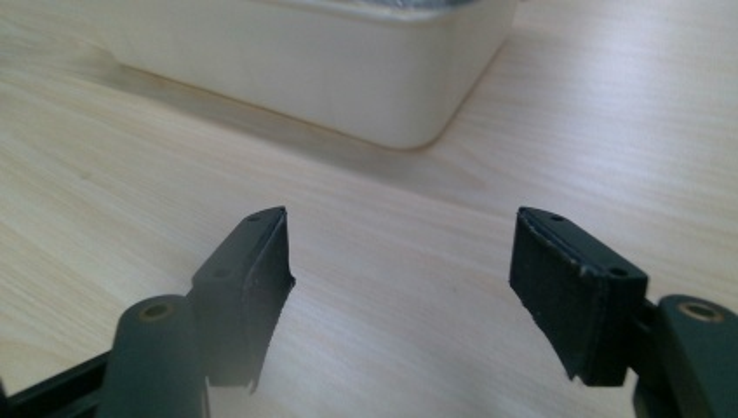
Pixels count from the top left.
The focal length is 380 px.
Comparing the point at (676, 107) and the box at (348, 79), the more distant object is the point at (676, 107).
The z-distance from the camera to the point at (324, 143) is 22.2 cm.
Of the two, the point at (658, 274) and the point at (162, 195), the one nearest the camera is the point at (658, 274).
